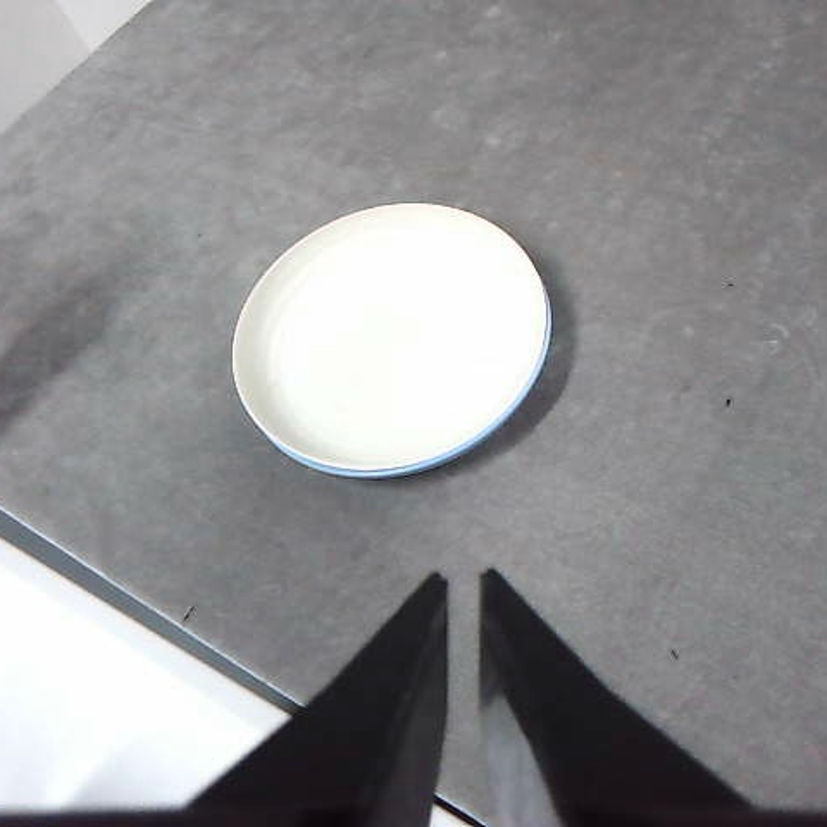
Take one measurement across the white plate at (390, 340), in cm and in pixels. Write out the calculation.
Physical size ≈ 19.8 cm
Edge pixels: (282, 448), (500, 230)
Size in pixels = √((500 - 282)² + (448 - 230)²) = 308 px
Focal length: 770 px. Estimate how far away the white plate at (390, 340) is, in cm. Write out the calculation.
Depth = focal length × physical size / size in pixels = 770 × 19.8 / 308 = 49.5 cm
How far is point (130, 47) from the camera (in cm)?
81.5
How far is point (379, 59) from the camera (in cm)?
70.1
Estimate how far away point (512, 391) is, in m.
0.456
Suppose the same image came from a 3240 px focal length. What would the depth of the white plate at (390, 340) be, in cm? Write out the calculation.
Depth = focal length × physical size / size in pixels = 3240 × 19.8 / 308 = 208.3 cm
